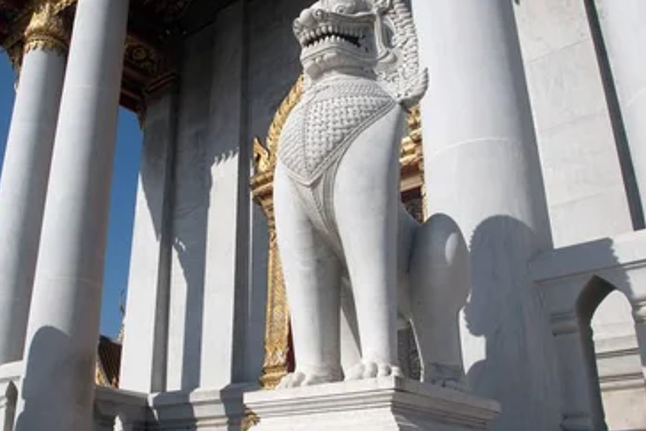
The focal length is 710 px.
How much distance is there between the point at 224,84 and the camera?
1169 cm

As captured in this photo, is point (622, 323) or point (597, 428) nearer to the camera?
point (597, 428)

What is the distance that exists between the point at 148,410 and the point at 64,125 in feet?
13.8

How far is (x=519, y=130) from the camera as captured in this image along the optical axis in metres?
5.12

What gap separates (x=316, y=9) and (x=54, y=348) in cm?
546

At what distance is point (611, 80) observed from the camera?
770 centimetres

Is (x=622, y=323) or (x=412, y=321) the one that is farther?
(x=622, y=323)

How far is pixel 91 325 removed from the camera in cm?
793

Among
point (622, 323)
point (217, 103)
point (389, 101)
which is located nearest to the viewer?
point (389, 101)

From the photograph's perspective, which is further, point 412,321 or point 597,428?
point 597,428

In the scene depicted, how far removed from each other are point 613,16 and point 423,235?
2.27 m

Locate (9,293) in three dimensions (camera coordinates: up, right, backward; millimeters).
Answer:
(-1122, -4492, -9701)

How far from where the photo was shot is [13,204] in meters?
10.2

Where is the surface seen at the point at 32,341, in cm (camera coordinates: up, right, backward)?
(-143, -328, -766)

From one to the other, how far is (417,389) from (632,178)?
5090 mm

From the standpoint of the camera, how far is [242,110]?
11.3 metres

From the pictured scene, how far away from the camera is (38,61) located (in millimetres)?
11038

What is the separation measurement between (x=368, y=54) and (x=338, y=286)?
49.6 inches

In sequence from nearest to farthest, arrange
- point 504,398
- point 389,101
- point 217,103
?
point 389,101, point 504,398, point 217,103

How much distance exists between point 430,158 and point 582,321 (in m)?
1.50

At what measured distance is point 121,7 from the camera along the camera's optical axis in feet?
31.5

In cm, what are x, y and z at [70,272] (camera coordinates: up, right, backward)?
(-66, -293, -792)

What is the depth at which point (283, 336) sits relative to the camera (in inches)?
376
